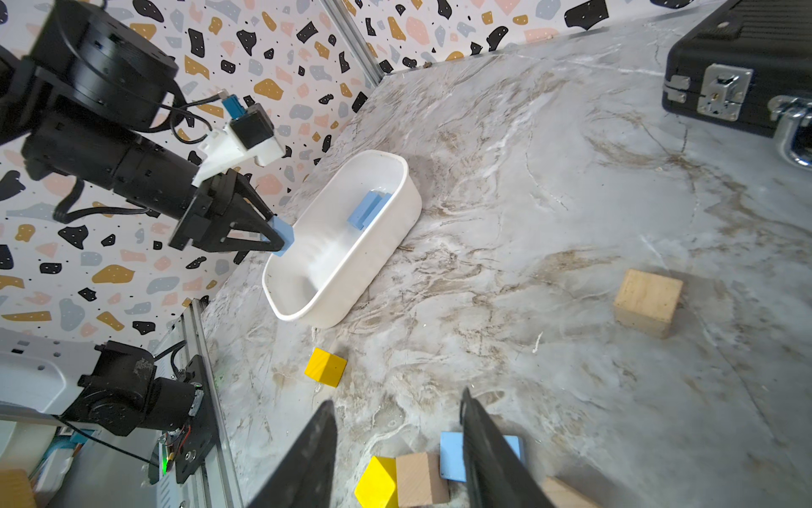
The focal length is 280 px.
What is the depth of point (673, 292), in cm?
18.2
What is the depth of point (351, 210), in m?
0.485
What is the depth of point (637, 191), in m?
0.255
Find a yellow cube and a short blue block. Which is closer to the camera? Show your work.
Yellow cube: at (325, 365), depth ≈ 31.3 cm
Short blue block: at (370, 200), depth ≈ 45.5 cm
Compare the depths: 31.3 < 45.5
Closer: yellow cube
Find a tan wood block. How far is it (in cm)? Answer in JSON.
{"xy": [647, 299], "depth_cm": 18.7}
